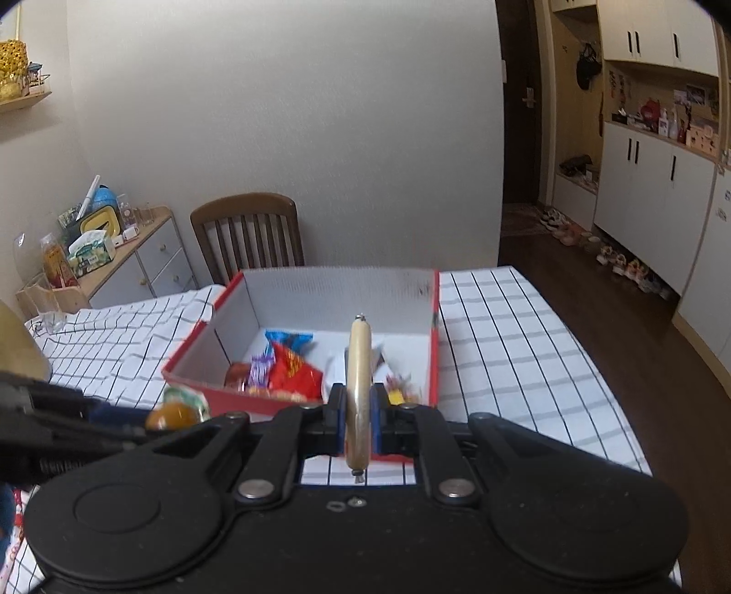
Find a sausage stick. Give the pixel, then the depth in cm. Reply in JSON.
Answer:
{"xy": [359, 389], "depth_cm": 12.7}

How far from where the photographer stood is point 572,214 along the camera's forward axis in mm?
2283

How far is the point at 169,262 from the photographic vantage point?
1.112m

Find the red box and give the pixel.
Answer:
(429, 347)

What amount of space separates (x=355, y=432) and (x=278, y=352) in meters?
0.275

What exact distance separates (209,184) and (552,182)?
2.698 metres

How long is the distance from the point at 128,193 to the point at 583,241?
274.5 centimetres

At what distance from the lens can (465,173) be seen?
1.129 m

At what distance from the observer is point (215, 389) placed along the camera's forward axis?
29.1 cm

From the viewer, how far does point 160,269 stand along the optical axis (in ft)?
3.433

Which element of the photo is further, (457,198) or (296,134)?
(457,198)

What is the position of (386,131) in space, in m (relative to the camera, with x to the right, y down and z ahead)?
(0.095, -0.607, 1.036)

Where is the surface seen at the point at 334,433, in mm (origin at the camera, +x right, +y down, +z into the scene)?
(-7, 35, 92)

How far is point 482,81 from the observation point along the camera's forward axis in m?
0.919

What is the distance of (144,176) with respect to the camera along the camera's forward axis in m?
1.046

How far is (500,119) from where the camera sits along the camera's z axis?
1.001 metres

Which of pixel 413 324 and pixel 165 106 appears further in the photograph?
pixel 165 106

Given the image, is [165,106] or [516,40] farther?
[516,40]

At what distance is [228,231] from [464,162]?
0.913 metres
